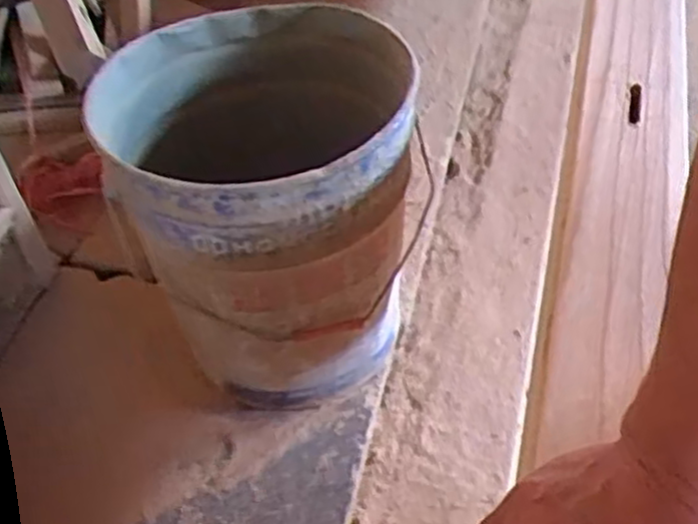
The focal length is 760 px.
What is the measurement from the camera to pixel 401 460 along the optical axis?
90.7cm

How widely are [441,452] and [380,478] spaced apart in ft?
0.269

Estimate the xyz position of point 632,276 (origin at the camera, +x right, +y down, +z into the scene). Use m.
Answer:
(0.191, 0.009, 0.506)

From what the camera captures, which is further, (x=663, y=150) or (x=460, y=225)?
(x=460, y=225)

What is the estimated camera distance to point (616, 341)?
0.471 metres

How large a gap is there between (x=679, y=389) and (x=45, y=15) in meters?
1.146

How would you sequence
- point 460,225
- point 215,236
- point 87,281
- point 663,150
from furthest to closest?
point 460,225 → point 87,281 → point 215,236 → point 663,150

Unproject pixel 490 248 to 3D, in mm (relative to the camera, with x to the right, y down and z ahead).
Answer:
(212, -20, 1134)

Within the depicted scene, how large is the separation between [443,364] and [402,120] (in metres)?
0.436

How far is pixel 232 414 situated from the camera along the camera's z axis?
0.864 m

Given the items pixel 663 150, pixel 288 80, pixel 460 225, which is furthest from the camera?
pixel 460 225

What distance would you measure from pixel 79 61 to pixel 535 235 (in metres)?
0.753

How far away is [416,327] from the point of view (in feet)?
3.413

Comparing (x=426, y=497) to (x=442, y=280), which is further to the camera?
(x=442, y=280)

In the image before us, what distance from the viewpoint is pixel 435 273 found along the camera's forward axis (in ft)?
3.584

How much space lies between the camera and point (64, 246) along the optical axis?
104.0cm

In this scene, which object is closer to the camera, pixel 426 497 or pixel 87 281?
pixel 426 497

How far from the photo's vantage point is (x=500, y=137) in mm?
1268

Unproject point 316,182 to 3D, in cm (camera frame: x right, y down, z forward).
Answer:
(-2.6, -6.5, 62.0)

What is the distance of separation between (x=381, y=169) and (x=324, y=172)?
6.9 centimetres

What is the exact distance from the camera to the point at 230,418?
0.864 meters

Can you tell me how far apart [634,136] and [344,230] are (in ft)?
0.848

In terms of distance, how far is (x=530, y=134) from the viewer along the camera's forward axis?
128.2 cm
